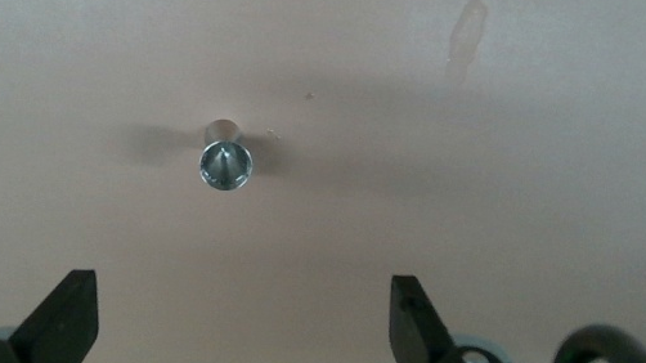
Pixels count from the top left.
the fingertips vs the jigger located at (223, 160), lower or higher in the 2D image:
Lower
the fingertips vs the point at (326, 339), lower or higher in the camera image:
Higher
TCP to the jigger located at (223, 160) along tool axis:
0.303 meters
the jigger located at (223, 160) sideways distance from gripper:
Left: 0.039 meters
